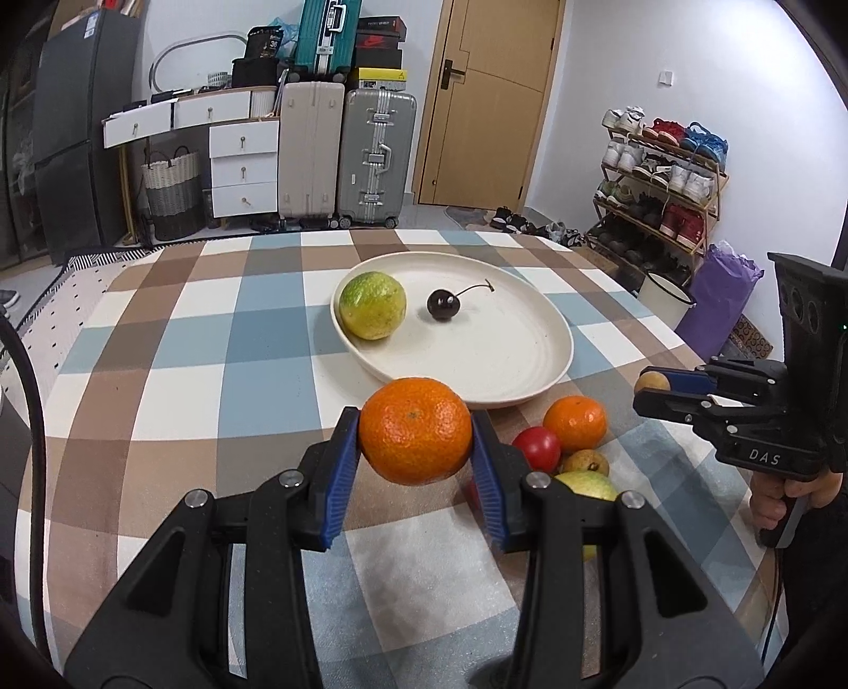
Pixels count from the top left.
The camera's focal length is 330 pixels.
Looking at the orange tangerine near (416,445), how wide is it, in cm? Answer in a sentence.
From the image, the width of the orange tangerine near (416,445) is estimated at 4.0 centimetres.
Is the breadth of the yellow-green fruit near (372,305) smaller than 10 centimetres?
yes
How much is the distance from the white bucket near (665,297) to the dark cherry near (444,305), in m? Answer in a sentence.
The Euclidean distance from the white bucket near (665,297) to the dark cherry near (444,305) measures 1.173 metres.
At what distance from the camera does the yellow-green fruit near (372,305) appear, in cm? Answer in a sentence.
The yellow-green fruit near (372,305) has a depth from the camera of 21.3 centimetres.
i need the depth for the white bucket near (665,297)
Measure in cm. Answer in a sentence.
Relative to the camera, the white bucket near (665,297) sits at a depth of 96.6 centimetres.
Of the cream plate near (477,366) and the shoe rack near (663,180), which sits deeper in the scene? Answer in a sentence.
Seen from the camera, of the cream plate near (477,366) and the shoe rack near (663,180) the further one is the shoe rack.
